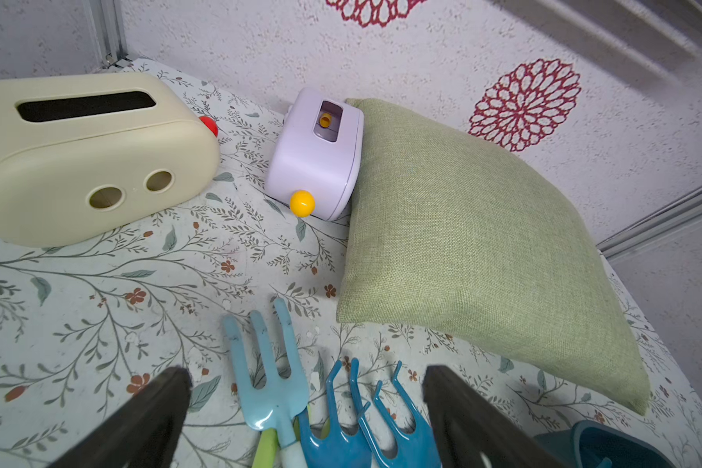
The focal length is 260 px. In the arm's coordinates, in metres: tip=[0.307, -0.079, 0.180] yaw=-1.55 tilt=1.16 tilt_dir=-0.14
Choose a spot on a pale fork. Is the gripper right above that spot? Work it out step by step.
Pale fork: at (268, 388)
Spot straight below the gripper: (247, 419)
Error right in the image ≈ 0.014 m
Error up in the image ≈ 0.021 m
Image right, in the arm's axes = (cos(yaw), sin(yaw)) = (cos(-1.55), sin(-1.55)) = (0.021, -1.000)
Image up, in the arm's axes = (-sin(yaw), cos(yaw)) = (1.000, 0.021)
Move = error right · image right + error up · image up = 0.014 · (0.021, -1.000) + 0.021 · (1.000, 0.021) = (0.021, -0.014) m
New position = tip + move = (0.307, -0.079) + (0.021, -0.014) = (0.328, -0.093) m
Distance to move = √(0.021² + (-0.014)²) = 0.025 m
Lined up (within 0.02 m)? 0.025 ≥ 0.02, so no
